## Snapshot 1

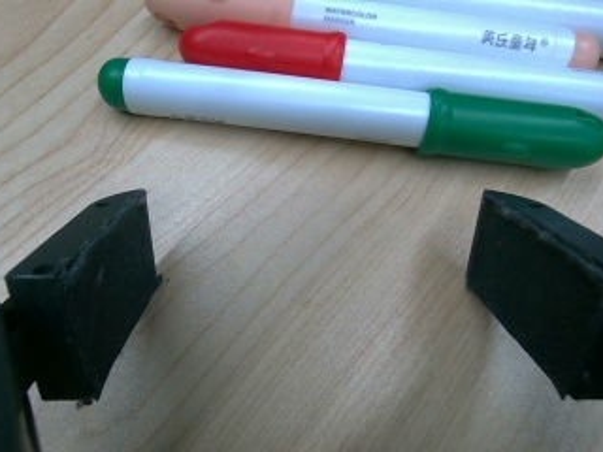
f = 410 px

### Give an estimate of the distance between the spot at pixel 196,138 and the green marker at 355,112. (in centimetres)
4.5

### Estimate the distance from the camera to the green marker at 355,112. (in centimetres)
10.6

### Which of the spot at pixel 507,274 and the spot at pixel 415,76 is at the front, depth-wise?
spot at pixel 507,274

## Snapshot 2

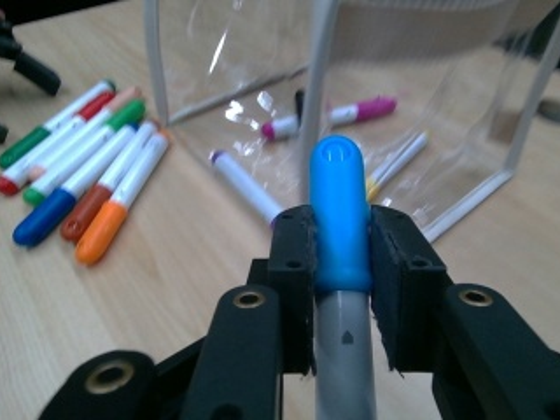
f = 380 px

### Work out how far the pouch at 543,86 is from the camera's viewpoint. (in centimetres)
24.8

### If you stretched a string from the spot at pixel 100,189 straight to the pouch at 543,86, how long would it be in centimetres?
32.1

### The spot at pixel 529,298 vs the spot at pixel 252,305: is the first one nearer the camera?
no

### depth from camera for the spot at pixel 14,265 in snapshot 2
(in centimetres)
26.2

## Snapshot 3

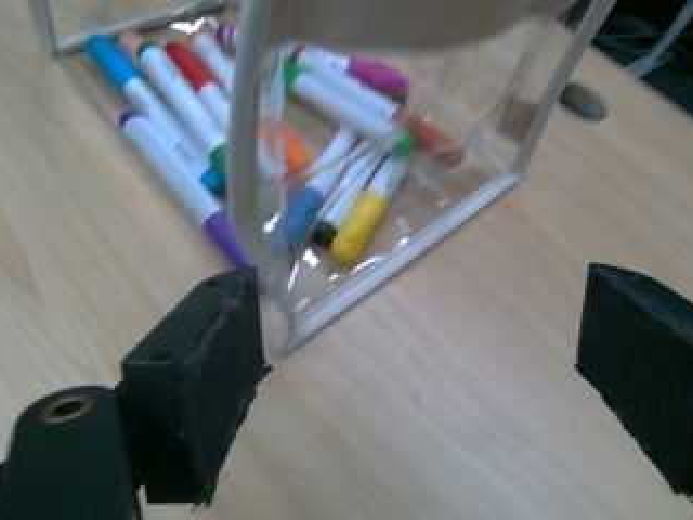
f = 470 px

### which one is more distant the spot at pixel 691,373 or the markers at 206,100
markers at 206,100

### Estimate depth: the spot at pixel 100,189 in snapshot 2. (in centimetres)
28.4

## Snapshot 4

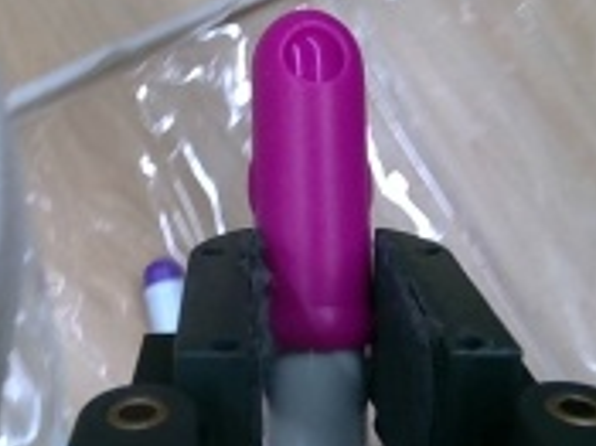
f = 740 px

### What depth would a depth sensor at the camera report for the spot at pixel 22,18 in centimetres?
30.1

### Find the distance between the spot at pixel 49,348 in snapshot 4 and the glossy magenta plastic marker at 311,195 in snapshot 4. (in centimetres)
19.7

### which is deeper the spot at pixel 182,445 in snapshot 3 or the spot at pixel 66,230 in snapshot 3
spot at pixel 66,230 in snapshot 3

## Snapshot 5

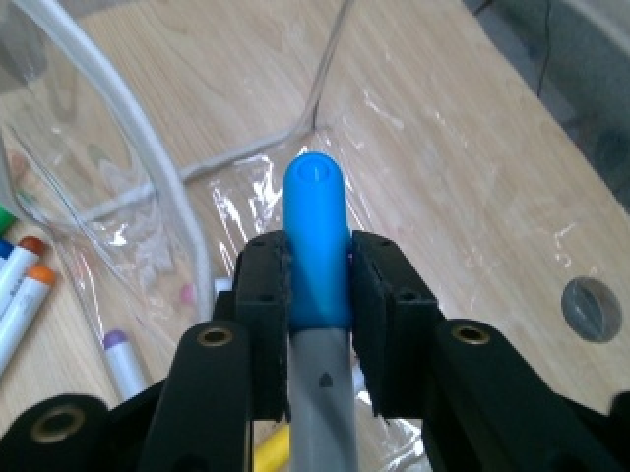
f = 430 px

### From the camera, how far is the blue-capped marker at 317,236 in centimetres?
11.8

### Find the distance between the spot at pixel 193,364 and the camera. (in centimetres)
6.3

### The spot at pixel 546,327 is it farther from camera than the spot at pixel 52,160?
yes

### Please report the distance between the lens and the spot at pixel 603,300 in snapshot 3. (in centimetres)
8.6

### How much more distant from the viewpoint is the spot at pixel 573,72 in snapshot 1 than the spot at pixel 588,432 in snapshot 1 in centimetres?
2.4

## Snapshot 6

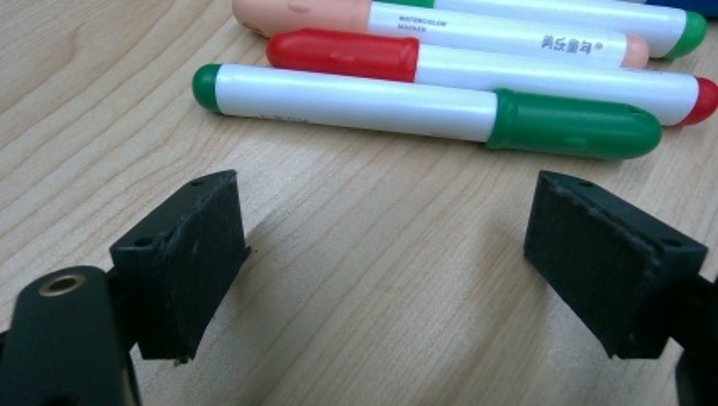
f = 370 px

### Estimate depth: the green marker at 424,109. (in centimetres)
10.3

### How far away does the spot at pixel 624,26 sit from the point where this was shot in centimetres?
11.9

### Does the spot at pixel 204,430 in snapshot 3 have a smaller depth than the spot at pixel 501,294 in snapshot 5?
yes

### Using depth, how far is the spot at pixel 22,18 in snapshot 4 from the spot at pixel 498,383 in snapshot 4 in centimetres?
28.4

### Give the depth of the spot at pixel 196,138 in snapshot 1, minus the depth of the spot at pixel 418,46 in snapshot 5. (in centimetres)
-25.6

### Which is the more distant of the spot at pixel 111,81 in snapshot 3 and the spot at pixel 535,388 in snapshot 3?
spot at pixel 111,81 in snapshot 3

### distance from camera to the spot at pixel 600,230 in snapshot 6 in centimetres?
6.5

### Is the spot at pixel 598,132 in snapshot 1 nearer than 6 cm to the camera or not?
no

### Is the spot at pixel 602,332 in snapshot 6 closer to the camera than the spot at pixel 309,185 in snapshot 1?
yes

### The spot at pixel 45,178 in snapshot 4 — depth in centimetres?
28.3

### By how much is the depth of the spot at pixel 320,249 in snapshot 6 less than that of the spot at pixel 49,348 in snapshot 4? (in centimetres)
16.4

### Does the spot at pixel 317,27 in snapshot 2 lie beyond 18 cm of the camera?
no

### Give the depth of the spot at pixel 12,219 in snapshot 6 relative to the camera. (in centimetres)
10.3

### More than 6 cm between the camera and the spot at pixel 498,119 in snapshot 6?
yes

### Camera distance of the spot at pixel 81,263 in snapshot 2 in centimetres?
26.0

